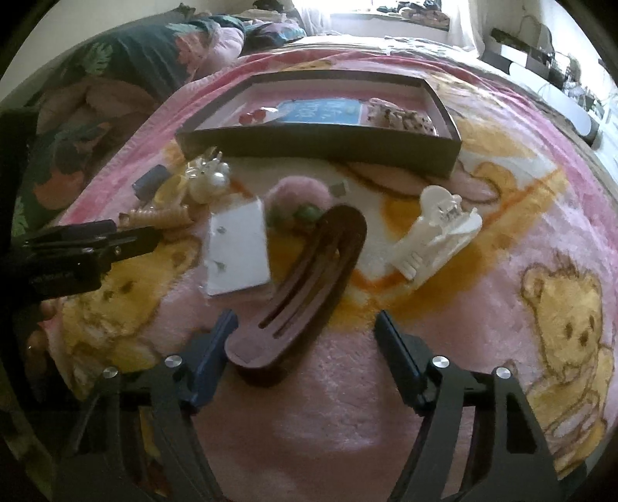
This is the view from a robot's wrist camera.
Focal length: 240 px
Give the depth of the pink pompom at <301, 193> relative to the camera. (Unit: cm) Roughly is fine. Looks like 14 cm.
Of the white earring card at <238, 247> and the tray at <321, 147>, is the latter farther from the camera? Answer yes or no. yes
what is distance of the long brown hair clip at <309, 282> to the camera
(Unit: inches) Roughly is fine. I'd say 5 in.
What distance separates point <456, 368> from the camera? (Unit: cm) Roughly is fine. Depth: 6 cm.
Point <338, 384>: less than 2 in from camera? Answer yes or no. no
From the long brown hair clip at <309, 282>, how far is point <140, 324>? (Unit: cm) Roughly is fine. 12 cm
